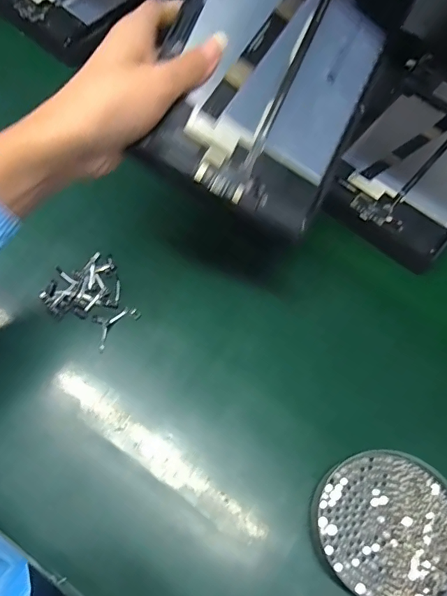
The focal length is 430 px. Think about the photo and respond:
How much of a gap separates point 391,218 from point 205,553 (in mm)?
364

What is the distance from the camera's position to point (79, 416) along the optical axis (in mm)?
346

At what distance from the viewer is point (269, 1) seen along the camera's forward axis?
0.35 m

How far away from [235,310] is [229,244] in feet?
0.22

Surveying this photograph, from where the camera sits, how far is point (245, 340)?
16.01 inches

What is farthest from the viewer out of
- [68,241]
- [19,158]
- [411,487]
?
[68,241]

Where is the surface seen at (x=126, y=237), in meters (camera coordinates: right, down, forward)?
(-0.102, -0.057, 0.439)

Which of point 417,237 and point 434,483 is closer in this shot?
point 434,483

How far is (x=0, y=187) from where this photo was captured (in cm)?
27.2

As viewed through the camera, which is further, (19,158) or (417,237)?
(417,237)

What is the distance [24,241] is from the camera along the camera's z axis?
1.348 ft

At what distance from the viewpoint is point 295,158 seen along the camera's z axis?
0.35 m

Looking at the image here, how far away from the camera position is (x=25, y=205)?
29.4 centimetres

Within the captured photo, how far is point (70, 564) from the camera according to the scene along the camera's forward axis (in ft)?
0.96

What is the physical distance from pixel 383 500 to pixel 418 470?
3.9 centimetres

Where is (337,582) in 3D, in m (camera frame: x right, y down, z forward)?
(0.085, 0.216, 0.305)

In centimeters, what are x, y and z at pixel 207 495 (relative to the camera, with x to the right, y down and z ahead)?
(-1.4, 16.4, 33.1)

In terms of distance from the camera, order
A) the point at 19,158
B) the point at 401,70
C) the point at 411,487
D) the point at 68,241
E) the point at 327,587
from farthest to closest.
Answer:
the point at 401,70 > the point at 68,241 > the point at 411,487 > the point at 327,587 > the point at 19,158

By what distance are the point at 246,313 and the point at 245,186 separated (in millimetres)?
130

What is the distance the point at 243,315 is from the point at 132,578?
0.25 m

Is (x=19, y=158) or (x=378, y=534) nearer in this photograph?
(x=19, y=158)

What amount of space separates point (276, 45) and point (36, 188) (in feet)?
0.66

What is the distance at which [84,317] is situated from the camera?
0.39 meters
